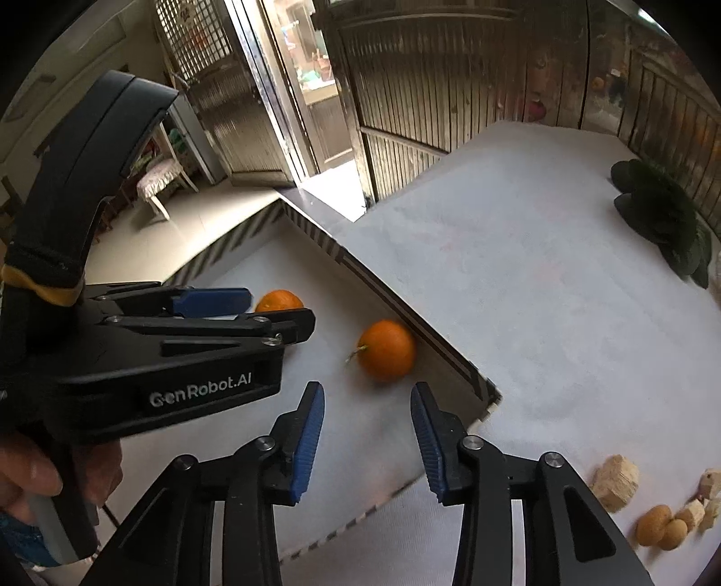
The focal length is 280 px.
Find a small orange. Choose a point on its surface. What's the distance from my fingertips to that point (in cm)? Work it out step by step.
Where the fingertips would meet: pixel (364, 396), depth ≈ 12.9 cm
Small orange: pixel (279, 299), depth ≈ 16.6 cm
Forward = object depth − fingertip depth = 16.6 − 12.9 = 3.7 cm
Right of the fingertips ≈ -5.2 cm
Down from the fingertips ≈ -4.9 cm
Straight-line distance = √(forward² + right² + down²) = √(3.7² + (-5.2)² + (-4.9)²) = 8.0 cm
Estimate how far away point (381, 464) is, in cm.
13.1
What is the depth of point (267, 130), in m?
1.37
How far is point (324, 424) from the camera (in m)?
0.15
